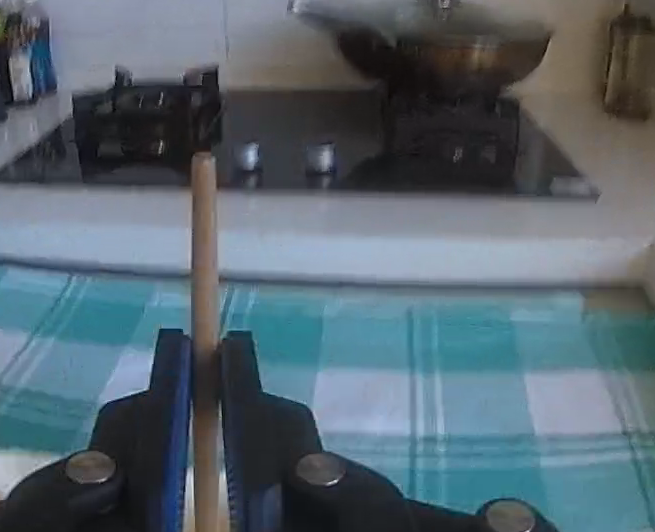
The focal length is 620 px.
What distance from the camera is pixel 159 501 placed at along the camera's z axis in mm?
82

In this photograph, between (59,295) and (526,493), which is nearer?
(526,493)

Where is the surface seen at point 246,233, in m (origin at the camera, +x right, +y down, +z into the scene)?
(-0.081, -0.032, 0.609)

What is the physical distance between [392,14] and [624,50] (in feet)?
1.619

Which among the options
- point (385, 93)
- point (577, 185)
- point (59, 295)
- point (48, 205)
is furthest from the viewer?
point (385, 93)

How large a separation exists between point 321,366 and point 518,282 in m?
0.232

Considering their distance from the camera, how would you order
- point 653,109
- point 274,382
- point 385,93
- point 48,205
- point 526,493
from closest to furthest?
point 526,493 → point 274,382 → point 48,205 → point 385,93 → point 653,109

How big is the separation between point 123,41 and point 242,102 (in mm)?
302

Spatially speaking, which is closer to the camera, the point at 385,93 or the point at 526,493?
the point at 526,493

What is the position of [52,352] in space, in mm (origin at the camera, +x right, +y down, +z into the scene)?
(-245, 84, 517)

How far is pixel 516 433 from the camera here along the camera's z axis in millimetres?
457

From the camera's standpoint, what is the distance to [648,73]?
92.5cm

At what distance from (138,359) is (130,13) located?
0.796 meters

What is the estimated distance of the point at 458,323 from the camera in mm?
577

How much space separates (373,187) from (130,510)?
64.0 cm

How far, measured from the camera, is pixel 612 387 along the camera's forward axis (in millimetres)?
495

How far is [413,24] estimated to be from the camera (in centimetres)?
70.4

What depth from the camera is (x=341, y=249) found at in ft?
2.002

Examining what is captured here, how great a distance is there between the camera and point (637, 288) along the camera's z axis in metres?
0.620

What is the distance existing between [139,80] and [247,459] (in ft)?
3.763

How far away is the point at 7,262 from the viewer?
638 mm

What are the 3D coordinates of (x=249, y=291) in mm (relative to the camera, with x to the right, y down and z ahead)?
(-78, 26, 614)

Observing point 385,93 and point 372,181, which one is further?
point 385,93
